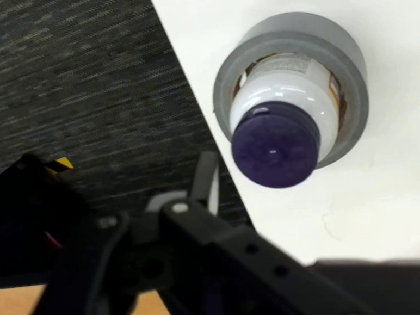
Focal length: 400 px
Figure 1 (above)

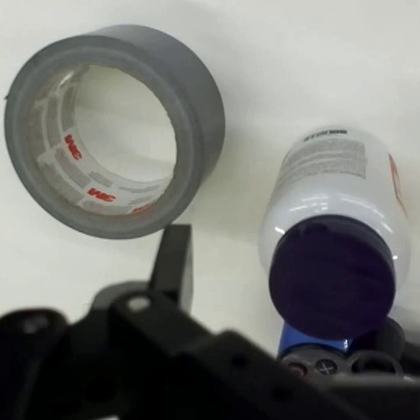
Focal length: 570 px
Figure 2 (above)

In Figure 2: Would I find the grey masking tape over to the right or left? Left.
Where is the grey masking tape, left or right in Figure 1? Right.
